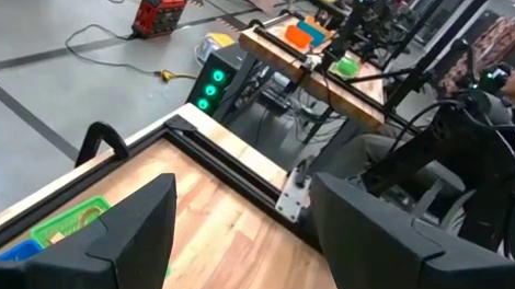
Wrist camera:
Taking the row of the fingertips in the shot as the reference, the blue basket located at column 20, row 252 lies below it.
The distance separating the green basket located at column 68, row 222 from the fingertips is 431 millimetres.
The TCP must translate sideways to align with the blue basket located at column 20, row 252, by 237 millimetres left.
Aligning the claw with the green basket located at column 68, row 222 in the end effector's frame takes 208 millimetres left and 224 millimetres down.
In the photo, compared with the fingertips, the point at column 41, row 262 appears lower.
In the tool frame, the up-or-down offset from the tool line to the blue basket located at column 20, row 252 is 218 millimetres down.
